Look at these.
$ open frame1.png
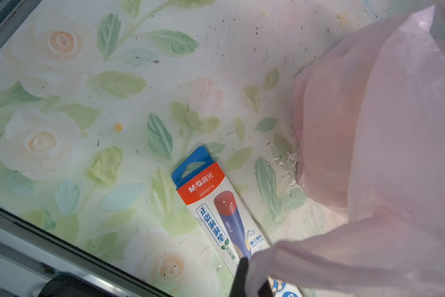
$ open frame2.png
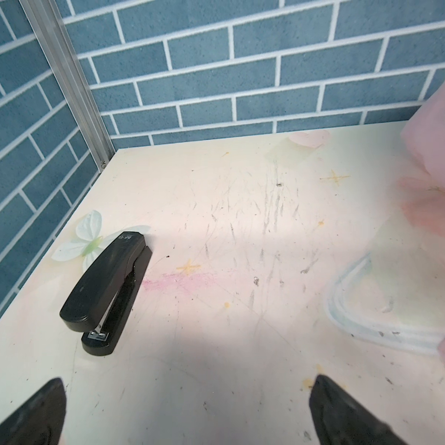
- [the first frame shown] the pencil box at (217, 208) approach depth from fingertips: 4.1 inches
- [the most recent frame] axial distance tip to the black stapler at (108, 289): 3.9 inches
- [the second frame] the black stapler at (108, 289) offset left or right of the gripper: left by 2.3 inches
